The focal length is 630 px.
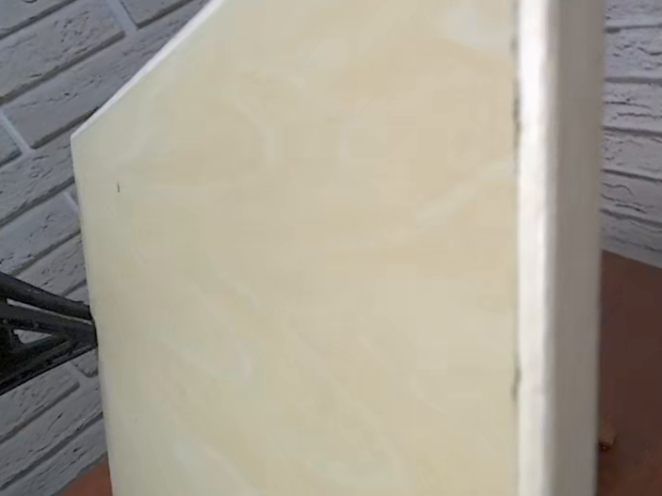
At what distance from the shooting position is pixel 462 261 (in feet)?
0.191

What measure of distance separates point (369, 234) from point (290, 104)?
2.8cm

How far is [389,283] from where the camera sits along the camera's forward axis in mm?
71

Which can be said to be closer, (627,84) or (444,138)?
(444,138)

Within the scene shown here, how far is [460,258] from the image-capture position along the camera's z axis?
0.059 meters

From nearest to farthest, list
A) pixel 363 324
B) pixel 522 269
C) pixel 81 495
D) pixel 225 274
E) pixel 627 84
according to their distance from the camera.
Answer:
pixel 522 269
pixel 363 324
pixel 225 274
pixel 627 84
pixel 81 495

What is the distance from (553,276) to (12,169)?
0.784 m

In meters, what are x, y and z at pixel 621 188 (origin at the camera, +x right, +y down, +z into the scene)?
(0.290, -0.057, 0.596)

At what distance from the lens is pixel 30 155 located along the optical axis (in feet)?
2.494

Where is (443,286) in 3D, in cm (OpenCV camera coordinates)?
(1.1, 0.4, 6.1)

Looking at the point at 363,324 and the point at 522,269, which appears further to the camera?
the point at 363,324

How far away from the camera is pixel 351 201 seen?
0.079 m

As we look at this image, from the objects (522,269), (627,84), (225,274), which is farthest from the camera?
(627,84)

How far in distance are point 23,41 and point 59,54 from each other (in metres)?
0.031

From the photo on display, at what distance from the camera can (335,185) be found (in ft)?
0.271

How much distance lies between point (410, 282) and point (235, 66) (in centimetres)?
6.3

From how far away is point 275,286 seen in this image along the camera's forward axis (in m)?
0.105

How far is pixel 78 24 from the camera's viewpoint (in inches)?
29.80

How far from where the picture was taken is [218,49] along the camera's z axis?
0.411ft

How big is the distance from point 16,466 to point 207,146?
793mm

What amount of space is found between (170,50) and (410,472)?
11.9 cm

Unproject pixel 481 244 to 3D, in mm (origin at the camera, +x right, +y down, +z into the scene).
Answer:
(14, 0, 56)

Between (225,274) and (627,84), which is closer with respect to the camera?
(225,274)
